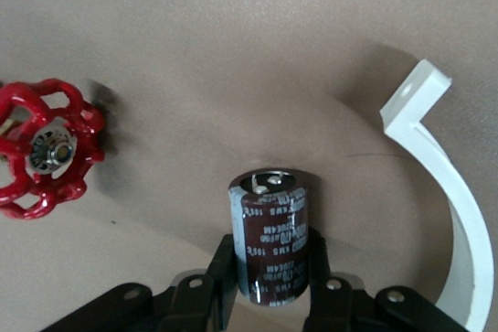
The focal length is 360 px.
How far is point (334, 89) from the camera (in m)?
0.135
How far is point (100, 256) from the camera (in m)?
0.169
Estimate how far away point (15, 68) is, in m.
0.146
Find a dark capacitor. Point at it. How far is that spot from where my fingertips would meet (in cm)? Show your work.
Where the fingertips would meet: at (273, 268), depth ≈ 16.4 cm
Dark capacitor: at (270, 236), depth ≈ 13.0 cm
Ahead = object depth - fingertip depth = 13.0 - 16.4 = -3.4 cm
Right of the fingertips ≈ 0.1 cm
Down from the fingertips ≈ -2.5 cm
Distance = √(ahead² + right² + down²) = √((-3.4)² + 0.1² + (-2.5)²) = 4.2 cm
